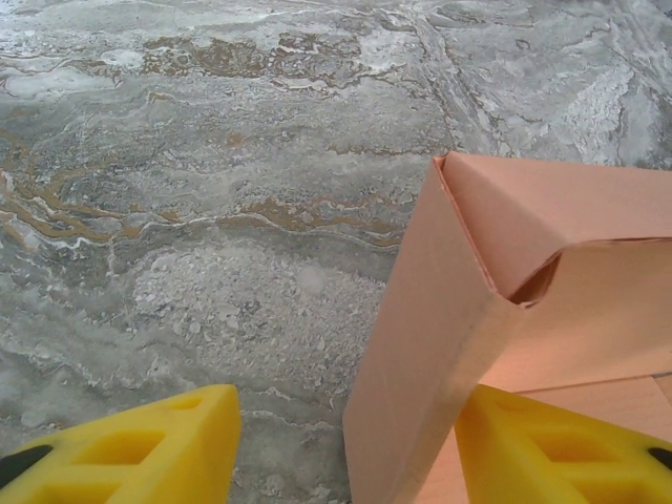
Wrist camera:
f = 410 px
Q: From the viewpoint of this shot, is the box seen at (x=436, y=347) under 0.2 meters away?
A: yes
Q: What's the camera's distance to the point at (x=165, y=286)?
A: roughly 0.148 meters
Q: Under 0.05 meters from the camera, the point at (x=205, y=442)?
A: no
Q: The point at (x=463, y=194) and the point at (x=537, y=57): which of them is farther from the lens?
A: the point at (x=537, y=57)
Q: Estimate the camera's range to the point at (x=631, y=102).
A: roughly 0.309 meters
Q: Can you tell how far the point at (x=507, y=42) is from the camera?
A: roughly 0.297 meters
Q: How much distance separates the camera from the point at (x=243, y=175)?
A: roughly 0.179 meters
